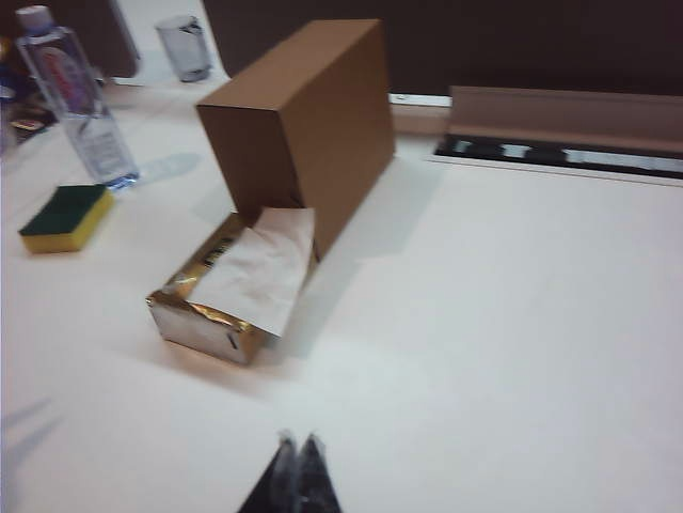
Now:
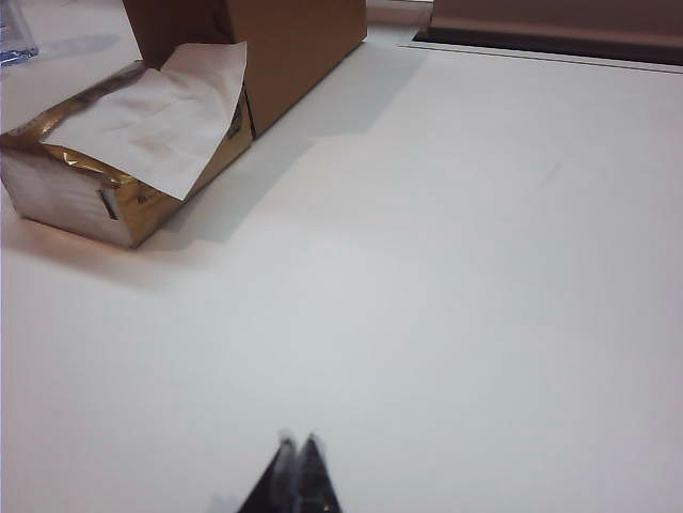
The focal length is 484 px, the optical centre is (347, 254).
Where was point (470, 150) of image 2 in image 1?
[480, 269]
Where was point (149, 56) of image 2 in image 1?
[243, 211]
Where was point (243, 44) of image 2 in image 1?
[311, 209]
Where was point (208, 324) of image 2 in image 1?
[304, 425]
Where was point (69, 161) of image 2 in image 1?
[208, 315]
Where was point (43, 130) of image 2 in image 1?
[186, 291]
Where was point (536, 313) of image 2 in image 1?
[524, 415]
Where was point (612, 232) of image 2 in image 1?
[583, 345]
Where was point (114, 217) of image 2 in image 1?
[236, 348]
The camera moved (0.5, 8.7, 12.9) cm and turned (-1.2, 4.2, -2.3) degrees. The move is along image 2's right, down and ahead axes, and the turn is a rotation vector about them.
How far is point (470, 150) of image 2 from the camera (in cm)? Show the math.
Match in image 1: (480, 269)
Lens distortion: small
Without the rotation = (480, 269) rotated by (1.2, -4.2, 2.3) degrees = (442, 263)
Disparity in y = 263 - 150 = 113 px
Pixels from centre = 263 - 254 = 9 px
Depth = (focal length * move down - pixels from centre * move ahead) / disparity = (484 * 8.7 - 9 * 12.9) / 113 = (4210.8 - 116.1) / 113 = 4094.7 / 113 = 36.2 cm
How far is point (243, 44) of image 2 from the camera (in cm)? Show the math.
Match in image 1: (311, 209)
Lens distortion: small
Without the rotation = (311, 209) rotated by (1.2, -4.2, 2.3) degrees = (277, 196)
Disparity in y = 196 - 44 = 152 px
Pixels from centre = 196 - 254 = -58 px
Depth = (focal length * move down - pixels from centre * move ahead) / disparity = (484 * 8.7 - (-58) * 12.9) / 152 = (4210.8 - (-748.2)) / 152 = 4959 / 152 = 32.6 cm
